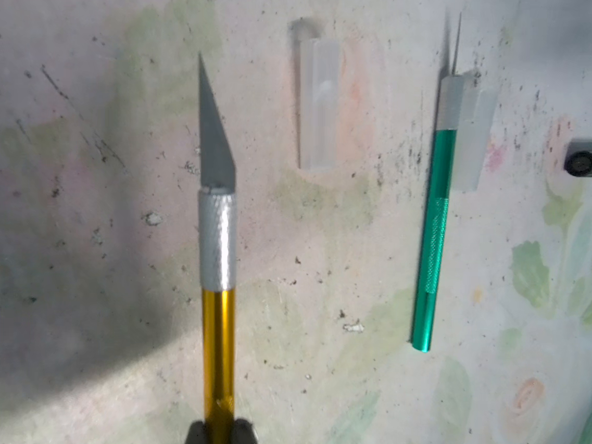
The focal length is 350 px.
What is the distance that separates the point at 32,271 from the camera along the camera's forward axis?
83 mm

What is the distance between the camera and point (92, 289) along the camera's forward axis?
0.305ft

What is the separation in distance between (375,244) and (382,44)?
0.072 meters

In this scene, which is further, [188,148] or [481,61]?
[481,61]

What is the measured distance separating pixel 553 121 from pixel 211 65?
7.30 inches

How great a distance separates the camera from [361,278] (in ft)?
0.505

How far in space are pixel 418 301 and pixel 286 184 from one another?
3.43 inches

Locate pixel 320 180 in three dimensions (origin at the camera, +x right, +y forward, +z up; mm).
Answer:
(8, 134, 14)

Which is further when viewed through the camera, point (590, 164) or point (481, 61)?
point (590, 164)

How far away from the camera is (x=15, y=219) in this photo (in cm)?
7.9

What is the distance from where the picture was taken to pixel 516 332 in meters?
0.228

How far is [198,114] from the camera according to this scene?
10.3cm

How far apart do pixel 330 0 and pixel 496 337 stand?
7.27 inches

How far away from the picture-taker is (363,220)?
0.149 meters

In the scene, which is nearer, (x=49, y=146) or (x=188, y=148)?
(x=49, y=146)

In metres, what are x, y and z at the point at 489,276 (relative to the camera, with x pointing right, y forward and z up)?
(0.095, 0.204, -0.026)

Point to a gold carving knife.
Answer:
(218, 303)

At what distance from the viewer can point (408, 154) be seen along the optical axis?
6.20 inches
